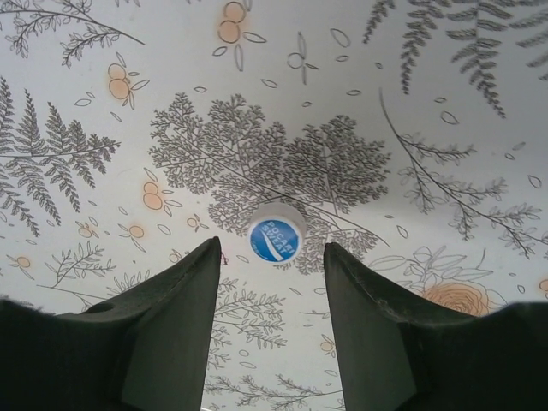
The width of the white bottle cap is 2.8 centimetres.
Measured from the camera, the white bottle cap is 16.7 centimetres away.
